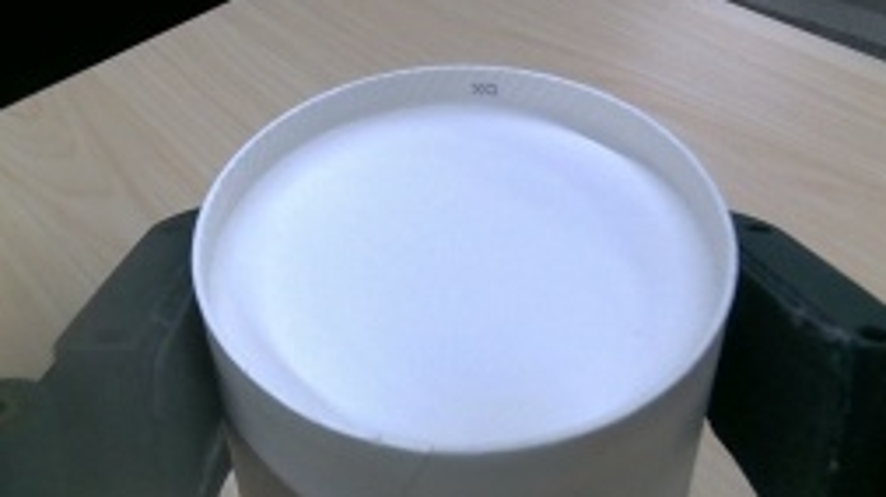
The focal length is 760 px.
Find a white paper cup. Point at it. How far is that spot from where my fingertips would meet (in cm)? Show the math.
Where the fingertips would meet: pixel (451, 253), depth ≈ 11.2 cm
White paper cup: pixel (467, 250), depth ≈ 8.1 cm
Forward = object depth − fingertip depth = 8.1 − 11.2 = -3.1 cm
Right of the fingertips ≈ -0.1 cm
Down from the fingertips ≈ -0.2 cm
Straight-line distance = √(forward² + right² + down²) = √((-3.1)² + (-0.1)² + (-0.2)²) = 3.1 cm
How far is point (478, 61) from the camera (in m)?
0.430
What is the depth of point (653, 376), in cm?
7.0
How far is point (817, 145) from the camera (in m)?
0.360
